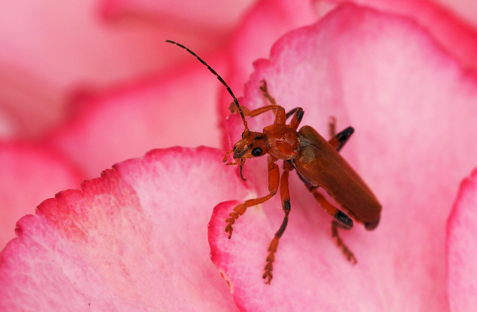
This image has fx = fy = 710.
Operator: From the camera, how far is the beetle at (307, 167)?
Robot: 0.051 meters
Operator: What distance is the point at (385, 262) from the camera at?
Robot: 0.045 meters
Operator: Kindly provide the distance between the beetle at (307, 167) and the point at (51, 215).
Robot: 0.020 meters
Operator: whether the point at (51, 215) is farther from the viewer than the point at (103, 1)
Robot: no
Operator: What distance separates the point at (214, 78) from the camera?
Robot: 0.057 meters
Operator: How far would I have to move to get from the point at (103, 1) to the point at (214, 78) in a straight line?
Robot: 0.011 meters
